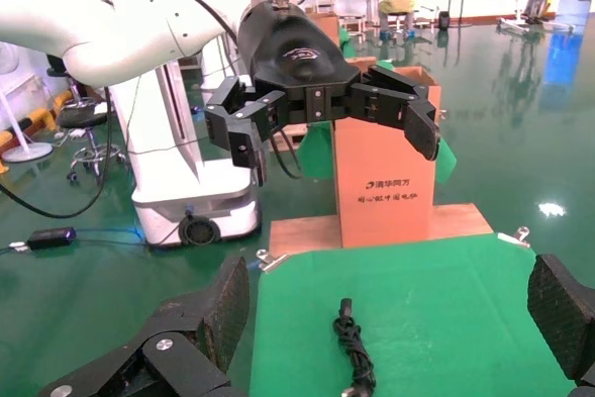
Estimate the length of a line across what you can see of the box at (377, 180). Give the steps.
True span ≈ 41.2 cm
Edge pixels: (336, 183), (434, 178)
Span in pixels = √((434 − 336)² + (183 − 178)²) = 98 px
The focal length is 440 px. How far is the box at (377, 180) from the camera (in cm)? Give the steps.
Depth = focal length × true span ÷ span in pixels = 440 × 41.2 ÷ 98 = 185.0 cm
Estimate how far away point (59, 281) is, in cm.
217.7
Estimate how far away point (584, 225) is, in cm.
212.1
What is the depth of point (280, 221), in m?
2.421
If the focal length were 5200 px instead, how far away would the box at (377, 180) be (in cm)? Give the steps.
Depth = focal length × true span ÷ span in pixels = 5200 × 41.2 ÷ 98 = 2186.1 cm
